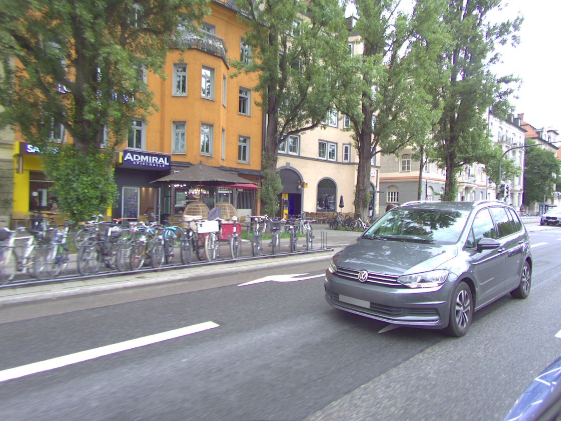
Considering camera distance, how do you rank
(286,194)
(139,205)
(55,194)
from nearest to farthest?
(55,194), (139,205), (286,194)

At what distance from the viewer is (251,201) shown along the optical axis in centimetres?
2564

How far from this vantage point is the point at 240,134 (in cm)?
2441

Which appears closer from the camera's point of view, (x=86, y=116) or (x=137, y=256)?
(x=137, y=256)

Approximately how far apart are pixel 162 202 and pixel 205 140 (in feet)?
22.5

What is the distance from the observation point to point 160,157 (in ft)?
61.6

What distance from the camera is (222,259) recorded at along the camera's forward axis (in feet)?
29.3

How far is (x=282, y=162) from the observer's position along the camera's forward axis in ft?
88.3

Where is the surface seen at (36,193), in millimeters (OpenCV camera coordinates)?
(-11818, -793, 16375)

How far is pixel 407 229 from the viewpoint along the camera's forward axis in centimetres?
650

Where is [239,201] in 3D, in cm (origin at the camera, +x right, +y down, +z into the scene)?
(-295, -59, 2474)

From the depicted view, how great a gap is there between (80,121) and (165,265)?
251 inches

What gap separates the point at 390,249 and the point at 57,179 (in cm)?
1042

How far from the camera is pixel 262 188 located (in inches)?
654

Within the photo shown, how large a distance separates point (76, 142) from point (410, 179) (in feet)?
128

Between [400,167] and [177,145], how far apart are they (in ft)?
106

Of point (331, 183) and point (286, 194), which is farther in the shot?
point (331, 183)

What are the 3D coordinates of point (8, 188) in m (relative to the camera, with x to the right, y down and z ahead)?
(-12.27, -0.96, 15.20)

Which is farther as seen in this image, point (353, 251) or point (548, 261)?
point (548, 261)

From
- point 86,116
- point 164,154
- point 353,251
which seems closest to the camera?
point 353,251

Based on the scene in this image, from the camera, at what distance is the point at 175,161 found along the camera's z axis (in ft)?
64.6

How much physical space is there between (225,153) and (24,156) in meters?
11.2

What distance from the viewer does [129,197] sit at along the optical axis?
19385mm
